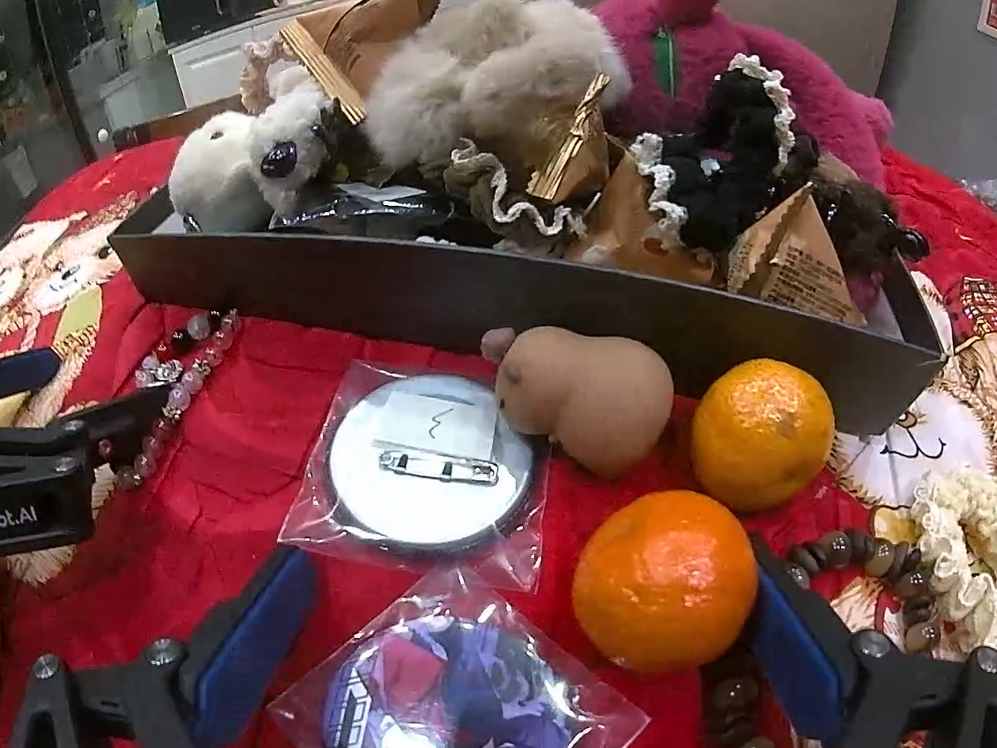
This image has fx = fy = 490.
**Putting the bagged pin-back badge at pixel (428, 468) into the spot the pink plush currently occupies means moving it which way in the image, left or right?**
right

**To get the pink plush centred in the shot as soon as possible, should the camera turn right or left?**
right

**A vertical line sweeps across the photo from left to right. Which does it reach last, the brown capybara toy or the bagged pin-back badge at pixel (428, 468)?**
the brown capybara toy

